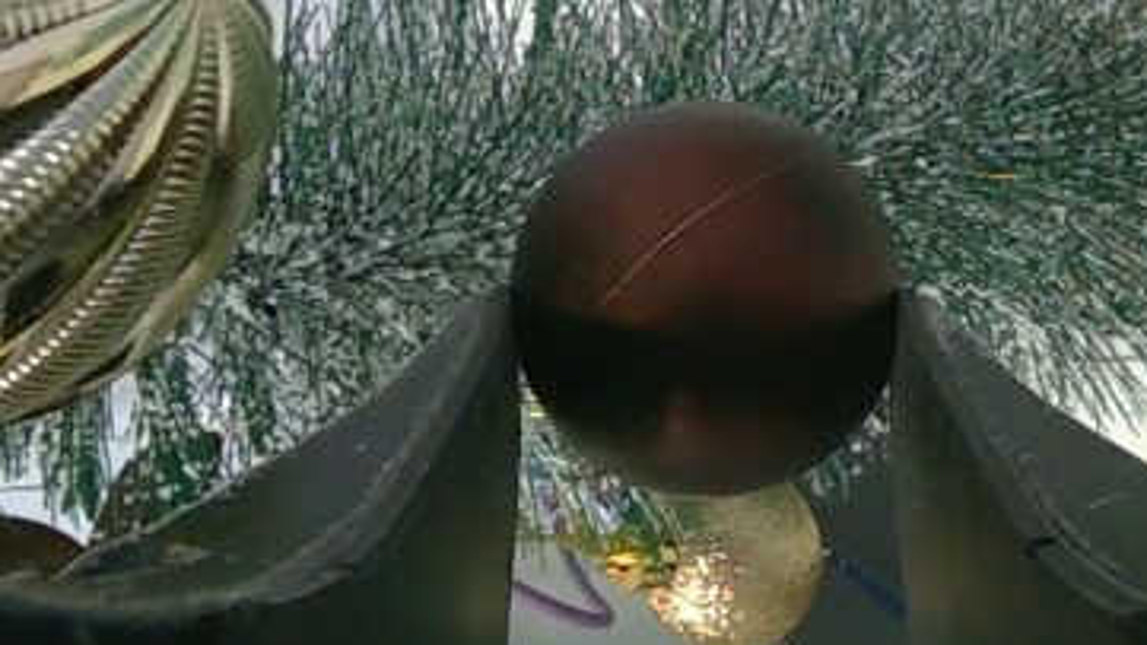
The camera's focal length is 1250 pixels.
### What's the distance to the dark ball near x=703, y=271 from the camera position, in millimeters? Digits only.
135

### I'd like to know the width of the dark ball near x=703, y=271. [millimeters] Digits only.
44

